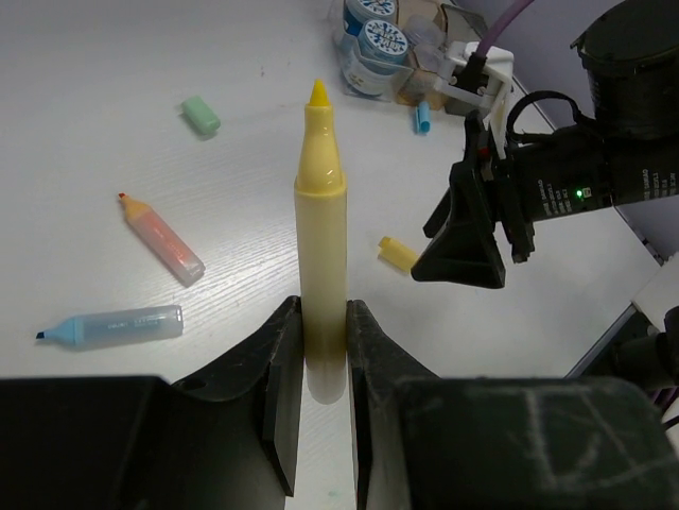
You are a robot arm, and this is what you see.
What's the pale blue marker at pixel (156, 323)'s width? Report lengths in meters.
0.021 m

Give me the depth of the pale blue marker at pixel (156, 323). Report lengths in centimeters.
33.3 cm

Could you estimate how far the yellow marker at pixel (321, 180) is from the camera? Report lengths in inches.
4.1 in

